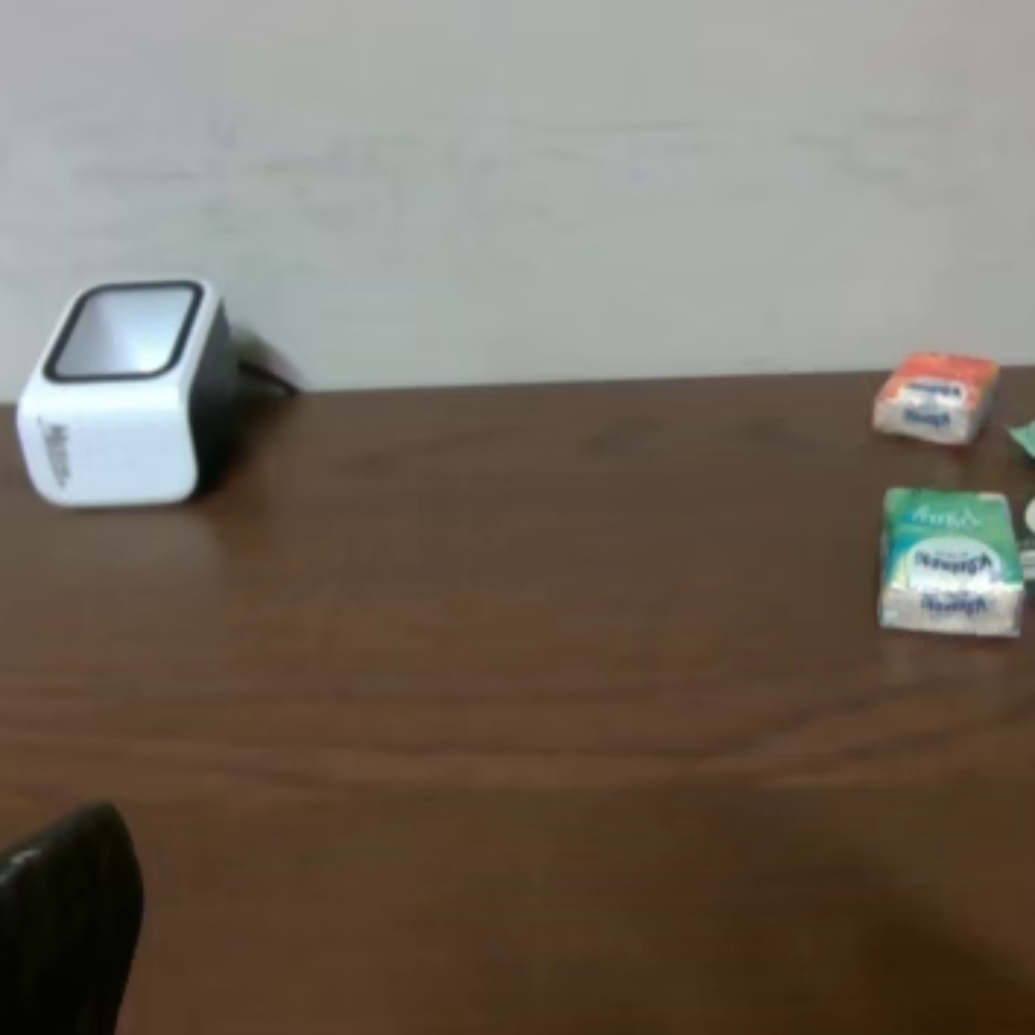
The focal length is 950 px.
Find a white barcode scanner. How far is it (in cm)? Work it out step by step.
Location: (130, 393)
Endpoints: (23, 399), (239, 387)
Size in pixels = sqrt((239 - 23)^2 + (399 - 387)^2) = 216 px
Actual size: about 11.1 cm
Distance from the camera = focal length * actual size / size in pixels = 950 * 11.1 / 216 = 48.8 cm
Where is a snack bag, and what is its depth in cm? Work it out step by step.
Location: (937, 393)
Endpoints: (883, 386), (987, 406)
Size in pixels = sqrt((987 - 883)^2 + (406 - 386)^2) = 106 px
Actual size: about 5.6 cm
Distance from the camera = focal length * actual size / size in pixels = 950 * 5.6 / 106 = 50.2 cm
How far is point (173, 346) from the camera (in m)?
0.493
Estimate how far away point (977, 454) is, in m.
0.509
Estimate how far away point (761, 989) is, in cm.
25.5
